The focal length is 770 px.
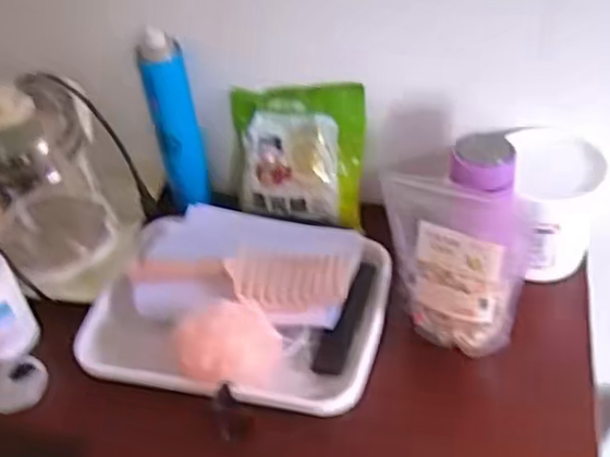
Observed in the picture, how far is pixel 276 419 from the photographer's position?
0.753 meters

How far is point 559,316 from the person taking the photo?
0.850m

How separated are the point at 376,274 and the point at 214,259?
18.3 centimetres

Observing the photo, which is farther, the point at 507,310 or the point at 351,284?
the point at 351,284

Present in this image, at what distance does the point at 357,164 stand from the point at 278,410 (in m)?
0.309

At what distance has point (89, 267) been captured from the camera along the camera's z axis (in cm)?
88.9

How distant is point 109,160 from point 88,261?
15.5 centimetres

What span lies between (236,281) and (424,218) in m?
0.207

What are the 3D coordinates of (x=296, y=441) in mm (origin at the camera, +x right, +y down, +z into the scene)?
(-8, 210, 755)

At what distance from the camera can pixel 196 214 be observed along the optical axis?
92.4 cm

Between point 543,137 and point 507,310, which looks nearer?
point 507,310

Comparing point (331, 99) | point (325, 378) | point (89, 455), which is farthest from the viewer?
point (331, 99)

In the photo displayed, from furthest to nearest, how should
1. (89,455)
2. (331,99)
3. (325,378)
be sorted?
(331,99) → (325,378) → (89,455)

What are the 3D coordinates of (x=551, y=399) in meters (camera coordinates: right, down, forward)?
(0.247, 0.172, 0.762)

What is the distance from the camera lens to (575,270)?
2.855 ft

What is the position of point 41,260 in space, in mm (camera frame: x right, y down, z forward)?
(-320, 39, 937)

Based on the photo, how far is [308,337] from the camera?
805 millimetres

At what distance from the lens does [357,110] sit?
2.842 ft

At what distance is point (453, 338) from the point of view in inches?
31.08

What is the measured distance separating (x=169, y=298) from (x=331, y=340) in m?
0.176

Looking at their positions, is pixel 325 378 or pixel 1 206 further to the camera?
pixel 1 206

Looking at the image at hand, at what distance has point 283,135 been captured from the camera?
90.7 centimetres

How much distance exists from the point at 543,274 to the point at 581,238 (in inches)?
2.41
